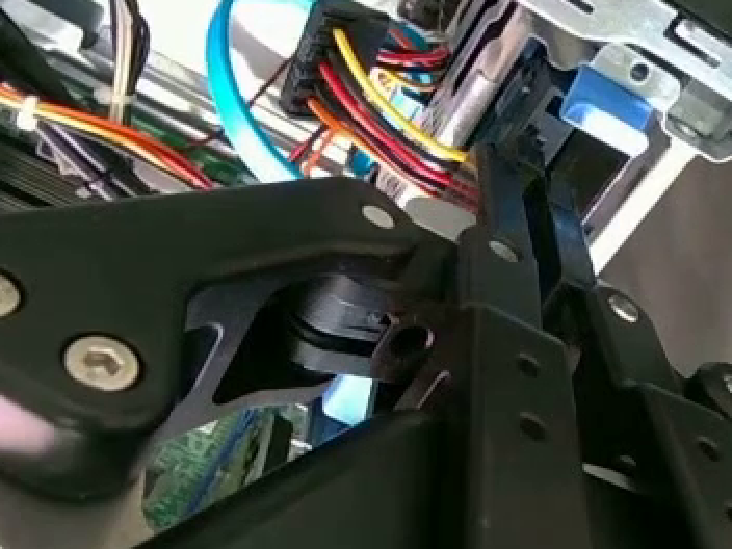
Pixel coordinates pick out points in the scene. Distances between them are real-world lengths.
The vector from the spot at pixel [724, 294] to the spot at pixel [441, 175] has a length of 10.5 cm.
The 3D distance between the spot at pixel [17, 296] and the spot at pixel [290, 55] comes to 25.1 cm.
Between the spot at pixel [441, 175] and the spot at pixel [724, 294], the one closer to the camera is the spot at pixel [441, 175].
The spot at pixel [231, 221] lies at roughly 9.9 cm from the camera.
